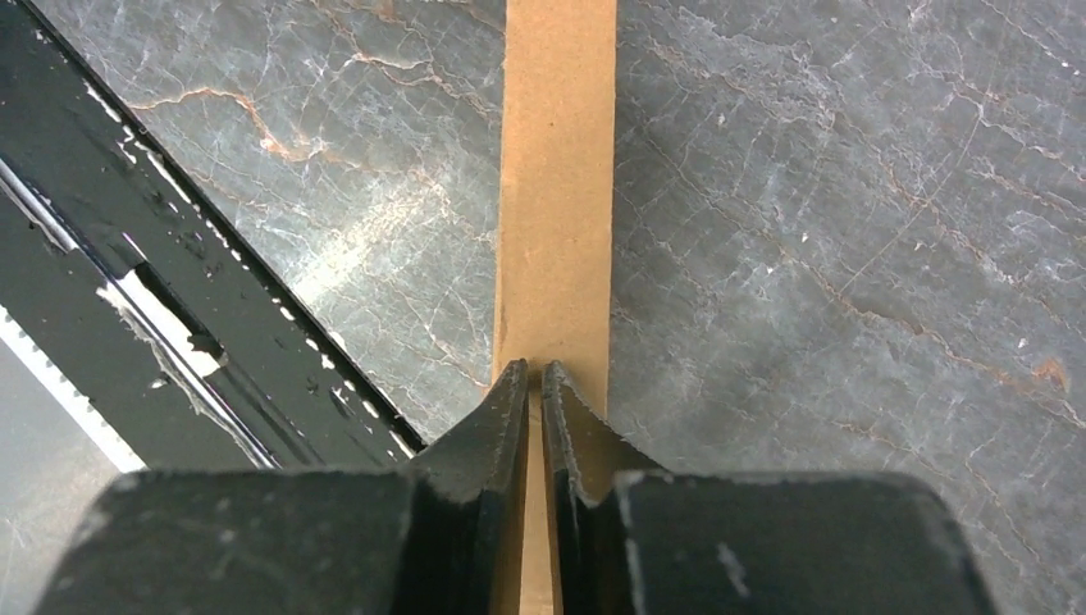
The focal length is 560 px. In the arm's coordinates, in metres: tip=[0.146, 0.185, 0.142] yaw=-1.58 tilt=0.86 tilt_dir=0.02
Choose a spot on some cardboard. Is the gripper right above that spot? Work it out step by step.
Cardboard: pixel (552, 301)
Spot straight below the gripper: (547, 335)
Error right in the image ~ 0.005 m
Error up in the image ~ 0.018 m
Image right, in the arm's axes = (cos(yaw), sin(yaw)) = (cos(-1.58), sin(-1.58)) = (-0.009, -1.000)
Image up, in the arm's axes = (-sin(yaw), cos(yaw)) = (1.000, -0.009)
Move = error right * image right + error up * image up = 0.005 * (-0.009, -1.000) + 0.018 * (1.000, -0.009) = (0.018, -0.005) m
Target = tip + move = (0.146, 0.185) + (0.018, -0.005) = (0.164, 0.180) m
Length of the move = sqrt(0.018**2 + (-0.005)**2) = 0.019 m
Lined up (within 0.02 m)? 0.019 < 0.02, so yes
